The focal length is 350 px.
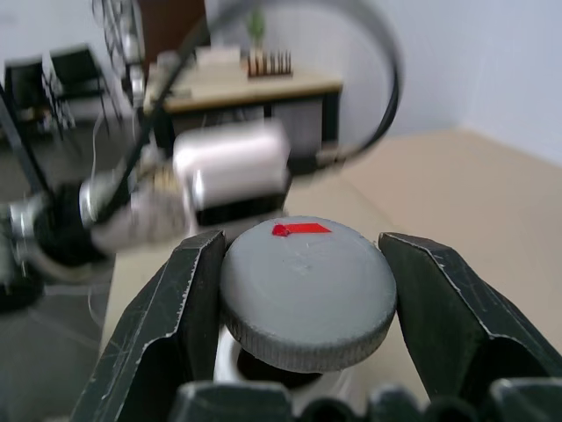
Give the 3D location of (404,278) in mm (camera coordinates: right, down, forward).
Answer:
(32, 17, 87)

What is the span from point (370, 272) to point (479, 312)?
30mm

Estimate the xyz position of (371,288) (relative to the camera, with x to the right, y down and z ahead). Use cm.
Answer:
(2.3, 1.9, 8.4)

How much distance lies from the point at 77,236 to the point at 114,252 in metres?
0.029

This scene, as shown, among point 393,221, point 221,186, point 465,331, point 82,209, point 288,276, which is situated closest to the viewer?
point 465,331

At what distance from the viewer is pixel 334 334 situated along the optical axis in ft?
0.239

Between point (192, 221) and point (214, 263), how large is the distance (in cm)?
6.9

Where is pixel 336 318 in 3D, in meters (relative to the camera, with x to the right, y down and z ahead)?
(0.013, 0.024, 0.076)

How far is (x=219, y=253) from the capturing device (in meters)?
0.094

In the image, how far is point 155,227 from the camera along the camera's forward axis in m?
0.243

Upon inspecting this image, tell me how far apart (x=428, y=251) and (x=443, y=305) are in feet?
0.044

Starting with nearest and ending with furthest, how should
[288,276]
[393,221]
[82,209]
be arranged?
[288,276] < [82,209] < [393,221]

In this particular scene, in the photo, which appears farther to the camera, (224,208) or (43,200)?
(43,200)

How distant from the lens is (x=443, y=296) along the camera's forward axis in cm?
6.9

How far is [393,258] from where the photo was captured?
0.305 ft

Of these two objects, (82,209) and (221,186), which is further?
(82,209)

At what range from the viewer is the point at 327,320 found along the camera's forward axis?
76mm

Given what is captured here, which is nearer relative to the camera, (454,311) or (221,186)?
(454,311)

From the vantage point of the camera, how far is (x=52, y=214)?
0.804 feet

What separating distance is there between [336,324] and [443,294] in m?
0.023

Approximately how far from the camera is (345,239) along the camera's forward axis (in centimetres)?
9.8

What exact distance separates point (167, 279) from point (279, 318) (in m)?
0.025

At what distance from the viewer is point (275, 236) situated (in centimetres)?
9.9
